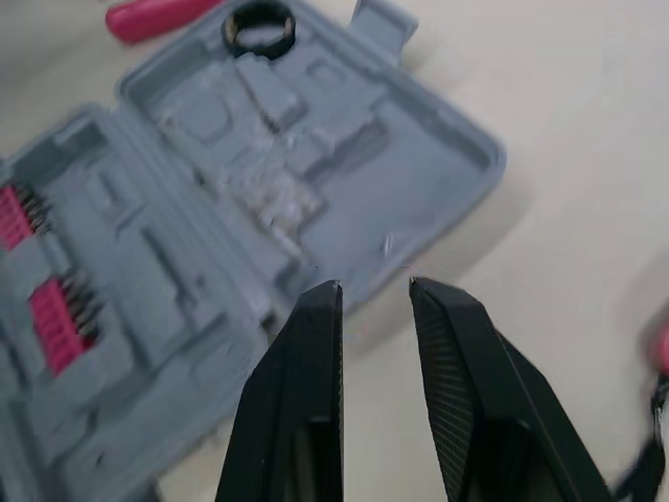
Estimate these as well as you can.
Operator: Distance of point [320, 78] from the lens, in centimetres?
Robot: 22.7 centimetres.
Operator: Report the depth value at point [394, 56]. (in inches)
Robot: 8.1 inches.
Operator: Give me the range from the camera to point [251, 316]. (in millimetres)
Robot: 169 millimetres.
